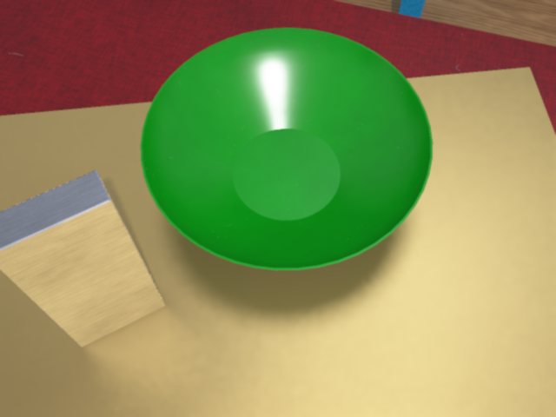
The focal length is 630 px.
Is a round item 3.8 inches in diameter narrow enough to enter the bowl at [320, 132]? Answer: yes
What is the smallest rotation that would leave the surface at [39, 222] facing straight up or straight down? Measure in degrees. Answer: 0
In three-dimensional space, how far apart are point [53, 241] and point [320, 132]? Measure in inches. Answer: 10.1
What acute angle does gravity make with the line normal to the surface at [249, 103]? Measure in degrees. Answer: 34
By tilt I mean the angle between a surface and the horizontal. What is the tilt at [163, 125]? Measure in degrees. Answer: 47
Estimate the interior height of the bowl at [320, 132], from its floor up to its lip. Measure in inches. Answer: 2.0
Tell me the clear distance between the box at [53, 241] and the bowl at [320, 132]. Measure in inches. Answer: 1.1
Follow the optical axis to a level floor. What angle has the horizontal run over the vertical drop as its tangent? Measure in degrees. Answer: 28
